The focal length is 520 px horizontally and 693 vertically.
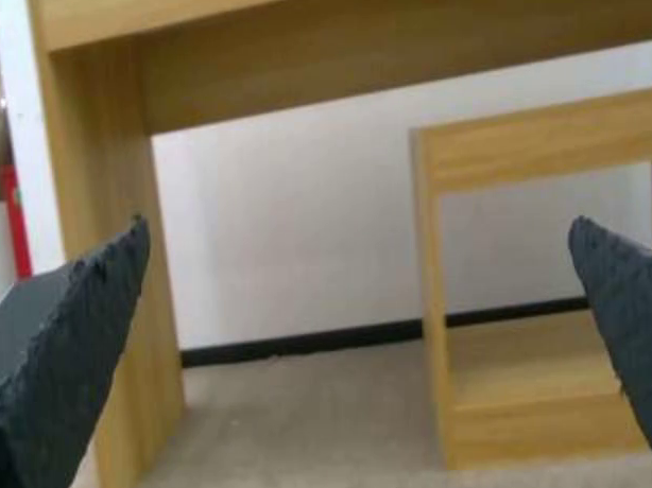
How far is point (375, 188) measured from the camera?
1488 millimetres

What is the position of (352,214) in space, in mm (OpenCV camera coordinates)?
(74, -63, 1501)

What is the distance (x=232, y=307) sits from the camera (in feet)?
5.120

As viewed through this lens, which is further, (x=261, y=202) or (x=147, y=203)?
(x=261, y=202)

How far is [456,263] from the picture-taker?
1.474 meters

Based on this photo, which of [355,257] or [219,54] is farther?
[355,257]

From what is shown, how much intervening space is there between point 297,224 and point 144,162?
47.1cm

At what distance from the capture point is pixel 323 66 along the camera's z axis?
3.807ft

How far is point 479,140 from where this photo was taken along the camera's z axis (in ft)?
2.793

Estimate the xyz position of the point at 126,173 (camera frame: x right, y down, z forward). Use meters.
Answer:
(-0.443, -0.117, 1.131)

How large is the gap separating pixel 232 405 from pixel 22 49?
103.7cm

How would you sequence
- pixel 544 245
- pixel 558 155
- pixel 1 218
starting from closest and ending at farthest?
1. pixel 558 155
2. pixel 544 245
3. pixel 1 218

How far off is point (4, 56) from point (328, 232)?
106.6 cm

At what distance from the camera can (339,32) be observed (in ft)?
3.737

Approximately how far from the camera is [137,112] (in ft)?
3.955

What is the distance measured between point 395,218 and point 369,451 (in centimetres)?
60.4

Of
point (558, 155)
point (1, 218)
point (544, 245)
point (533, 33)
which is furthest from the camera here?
point (1, 218)

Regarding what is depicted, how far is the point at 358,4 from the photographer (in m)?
1.122

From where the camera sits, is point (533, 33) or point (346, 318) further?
point (346, 318)

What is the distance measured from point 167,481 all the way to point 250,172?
2.347 feet

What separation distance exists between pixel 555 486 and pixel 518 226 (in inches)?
28.06

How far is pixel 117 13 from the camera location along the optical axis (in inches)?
34.22

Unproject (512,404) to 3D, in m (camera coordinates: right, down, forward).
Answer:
(0.324, 0.211, 0.896)
